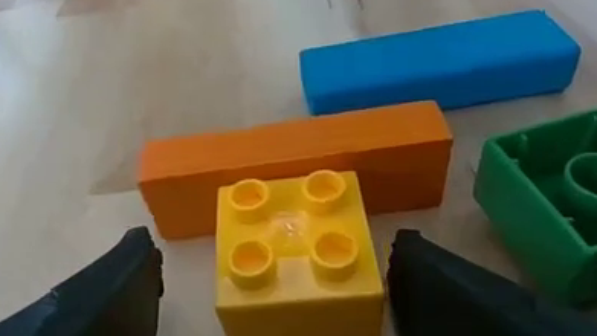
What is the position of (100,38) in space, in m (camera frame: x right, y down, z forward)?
(-0.087, -0.057, 0.207)

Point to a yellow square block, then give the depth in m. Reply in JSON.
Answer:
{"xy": [296, 260], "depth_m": 0.098}

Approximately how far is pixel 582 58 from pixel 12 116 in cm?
19.5

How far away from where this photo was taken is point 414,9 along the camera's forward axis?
19.6 centimetres

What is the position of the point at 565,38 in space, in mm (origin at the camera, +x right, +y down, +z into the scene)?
(74, -36, 148)

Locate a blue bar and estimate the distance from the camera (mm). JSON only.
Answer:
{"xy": [440, 57], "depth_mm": 148}

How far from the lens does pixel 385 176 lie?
0.120 m

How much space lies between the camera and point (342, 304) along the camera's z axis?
0.307 ft

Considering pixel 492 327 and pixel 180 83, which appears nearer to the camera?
pixel 492 327

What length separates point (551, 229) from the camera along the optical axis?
9.8cm

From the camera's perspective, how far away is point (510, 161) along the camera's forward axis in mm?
107

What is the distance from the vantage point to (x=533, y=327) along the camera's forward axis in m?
0.069

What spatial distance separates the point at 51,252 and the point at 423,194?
0.099m

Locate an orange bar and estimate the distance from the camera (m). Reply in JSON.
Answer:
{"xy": [296, 168], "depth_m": 0.115}

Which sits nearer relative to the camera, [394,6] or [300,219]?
[300,219]

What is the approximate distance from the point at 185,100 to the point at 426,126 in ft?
0.286

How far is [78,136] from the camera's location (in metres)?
0.161

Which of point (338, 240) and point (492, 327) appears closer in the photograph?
point (492, 327)

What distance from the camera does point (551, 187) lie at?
4.33 inches
